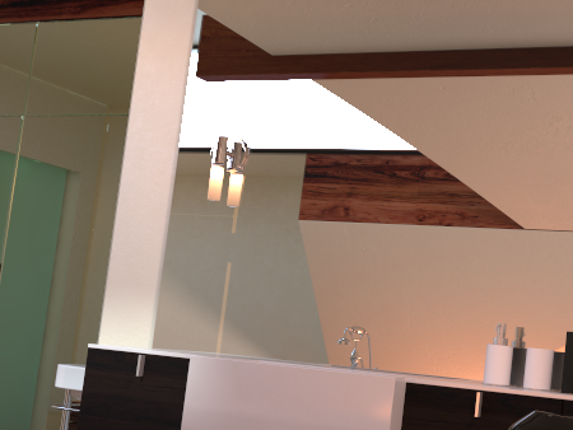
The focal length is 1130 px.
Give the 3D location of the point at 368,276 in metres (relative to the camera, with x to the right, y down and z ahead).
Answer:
(0.25, 0.19, 3.43)

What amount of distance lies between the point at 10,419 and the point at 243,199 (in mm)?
2228

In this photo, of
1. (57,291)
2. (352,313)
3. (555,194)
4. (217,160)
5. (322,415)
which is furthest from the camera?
(57,291)

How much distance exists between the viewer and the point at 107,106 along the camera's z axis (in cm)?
534

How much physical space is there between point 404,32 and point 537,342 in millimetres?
1058

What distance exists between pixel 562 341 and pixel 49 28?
3390mm

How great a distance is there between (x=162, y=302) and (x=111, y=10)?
2134 mm

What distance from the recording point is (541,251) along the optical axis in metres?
3.20

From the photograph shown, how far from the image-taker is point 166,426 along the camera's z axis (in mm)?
3248

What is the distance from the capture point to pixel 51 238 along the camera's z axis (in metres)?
5.35

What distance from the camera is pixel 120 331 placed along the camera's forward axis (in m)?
3.83

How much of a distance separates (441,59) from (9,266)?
277 cm

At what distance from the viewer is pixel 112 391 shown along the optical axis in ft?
11.0

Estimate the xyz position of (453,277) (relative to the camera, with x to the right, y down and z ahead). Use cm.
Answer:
(49, 19, 330)

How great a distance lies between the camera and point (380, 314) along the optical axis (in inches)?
133

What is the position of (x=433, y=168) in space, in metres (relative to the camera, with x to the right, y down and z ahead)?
(0.44, -0.14, 3.39)

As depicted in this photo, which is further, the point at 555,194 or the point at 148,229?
the point at 148,229

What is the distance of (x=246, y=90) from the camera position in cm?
375

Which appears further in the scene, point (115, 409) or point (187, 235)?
point (187, 235)

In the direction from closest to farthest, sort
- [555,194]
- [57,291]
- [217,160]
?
[555,194] → [217,160] → [57,291]

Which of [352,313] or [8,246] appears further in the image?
[8,246]

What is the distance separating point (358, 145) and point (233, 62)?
566 mm

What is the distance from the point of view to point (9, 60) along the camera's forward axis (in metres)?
5.68
